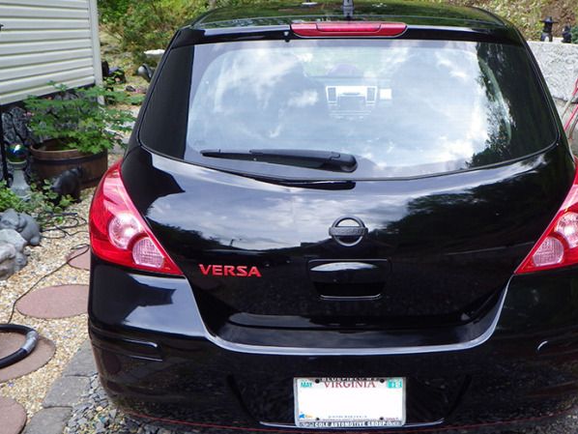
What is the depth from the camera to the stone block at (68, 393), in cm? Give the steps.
Edge pixels: (42, 406), (89, 378)
Actual size parallel to the image plane ≈ 24.2 cm
Size in pixels = √((89 − 42)² + (406 − 378)²) = 55 px
Focal length ≈ 590 px
Depth = focal length × actual size / size in pixels = 590 × 24.2 / 55 = 259.6 cm
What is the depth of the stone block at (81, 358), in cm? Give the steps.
Edge pixels: (89, 341), (63, 375)
Actual size parallel to the image plane ≈ 21.0 cm
Size in pixels = √((89 − 63)² + (375 − 341)²) = 43 px
Depth = focal length × actual size / size in pixels = 590 × 21.0 / 43 = 288.1 cm
